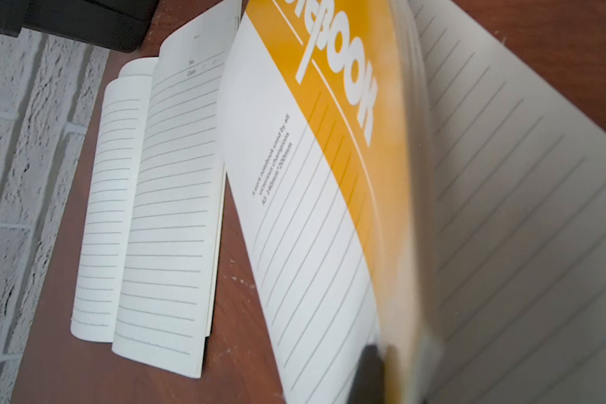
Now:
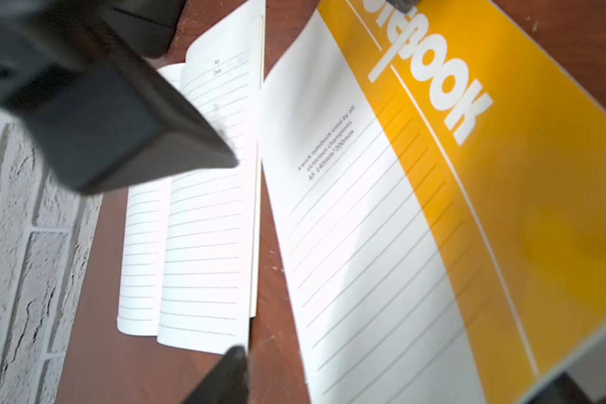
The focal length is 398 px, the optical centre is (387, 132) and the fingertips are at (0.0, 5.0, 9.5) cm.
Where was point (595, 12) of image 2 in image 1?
[562, 29]
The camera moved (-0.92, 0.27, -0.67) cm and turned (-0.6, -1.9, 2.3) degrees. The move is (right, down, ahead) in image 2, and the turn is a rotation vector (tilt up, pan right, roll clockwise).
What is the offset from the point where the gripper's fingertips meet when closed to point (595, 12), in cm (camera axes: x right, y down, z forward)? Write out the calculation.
Match in image 1: (562, 29)
Lens distortion: small
Without the rotation = (562, 29) rotated by (0.6, 1.9, -2.3) degrees = (574, 16)
Shift in x = 574 - 595 = -21 px
Pixels from centre = 574 - 387 = 187 px
Depth = (focal length · move right - pixels from centre · move ahead) / shift = (398 · (-0.92) - 187 · (-0.67)) / (-21) = (-366.16 - (-125.29)) / (-21) = -240.87 / (-21) = 11.5 cm
Right of the camera ≈ 6.0 cm
Down from the camera ≈ -3.3 cm
Offset = (right, down, depth) - fingertips = (6.0, -3.3, 11.5) - (0.0, 5.0, 9.5) = (6.0, -8.3, 2.0) cm
Between the fingers? no
